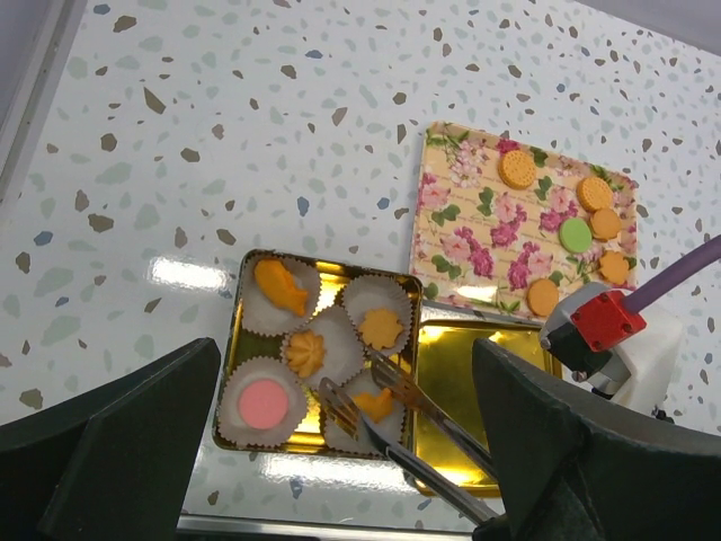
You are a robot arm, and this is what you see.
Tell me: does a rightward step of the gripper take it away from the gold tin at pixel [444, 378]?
no

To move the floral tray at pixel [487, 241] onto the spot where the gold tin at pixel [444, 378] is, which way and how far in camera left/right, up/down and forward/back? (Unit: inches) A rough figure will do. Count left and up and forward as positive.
(2, -6, -2)

